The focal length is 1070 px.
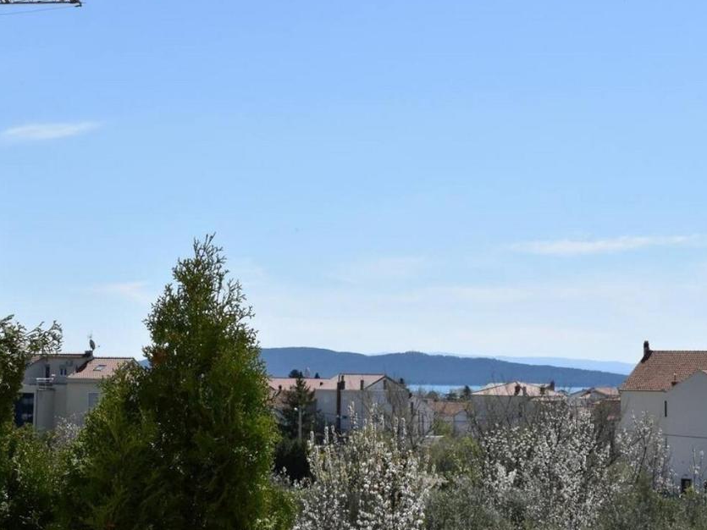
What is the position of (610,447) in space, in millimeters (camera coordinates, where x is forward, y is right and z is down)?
(33248, 7840, 5582)

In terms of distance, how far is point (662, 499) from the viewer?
2127 cm

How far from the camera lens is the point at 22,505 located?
30.1ft

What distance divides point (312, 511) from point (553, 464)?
629 cm

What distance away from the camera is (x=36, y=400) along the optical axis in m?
51.8

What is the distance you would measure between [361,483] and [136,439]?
1689 cm

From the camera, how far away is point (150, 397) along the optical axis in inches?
343

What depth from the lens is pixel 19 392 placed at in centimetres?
916

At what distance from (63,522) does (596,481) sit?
2019cm

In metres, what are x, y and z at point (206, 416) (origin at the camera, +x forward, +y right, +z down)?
(8.53, -1.18, 1.21)

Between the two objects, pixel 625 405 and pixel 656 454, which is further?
pixel 625 405

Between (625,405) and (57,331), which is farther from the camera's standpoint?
(625,405)

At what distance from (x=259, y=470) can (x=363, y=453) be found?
16.8 metres

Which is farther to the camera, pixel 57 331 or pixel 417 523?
pixel 417 523

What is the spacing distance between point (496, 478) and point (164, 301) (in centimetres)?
1885

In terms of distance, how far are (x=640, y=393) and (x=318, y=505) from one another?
106 feet

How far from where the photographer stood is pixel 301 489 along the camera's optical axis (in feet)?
82.4

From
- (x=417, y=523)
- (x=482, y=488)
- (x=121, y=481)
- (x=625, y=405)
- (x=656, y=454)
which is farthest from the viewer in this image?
(x=625, y=405)

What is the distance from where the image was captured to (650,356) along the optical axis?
55.5m

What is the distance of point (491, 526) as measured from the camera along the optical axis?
66.4 feet

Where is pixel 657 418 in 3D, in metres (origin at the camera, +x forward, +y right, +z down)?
(51.25, 14.30, 7.24)

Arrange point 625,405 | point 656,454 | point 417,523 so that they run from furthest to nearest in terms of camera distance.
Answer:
1. point 625,405
2. point 656,454
3. point 417,523

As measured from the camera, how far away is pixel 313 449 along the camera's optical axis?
83.6 ft
